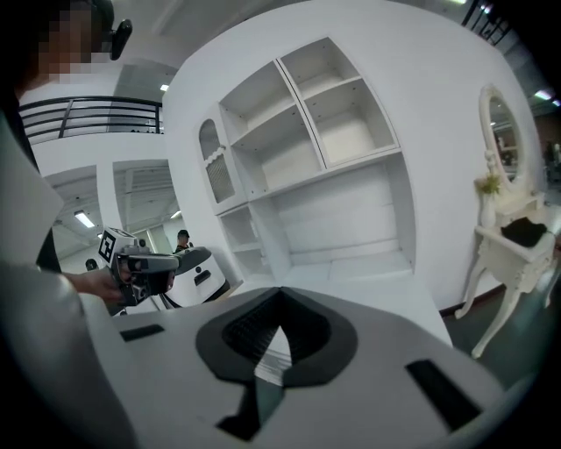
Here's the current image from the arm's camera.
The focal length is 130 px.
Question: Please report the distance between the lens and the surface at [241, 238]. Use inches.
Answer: 35.9 inches

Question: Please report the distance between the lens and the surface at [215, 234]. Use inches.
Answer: 49.4 inches

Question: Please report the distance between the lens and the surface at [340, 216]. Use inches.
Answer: 27.7 inches

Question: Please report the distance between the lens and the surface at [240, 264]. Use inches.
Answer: 33.6 inches

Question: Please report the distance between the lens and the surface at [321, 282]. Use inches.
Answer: 24.5 inches

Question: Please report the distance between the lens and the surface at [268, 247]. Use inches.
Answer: 28.5 inches

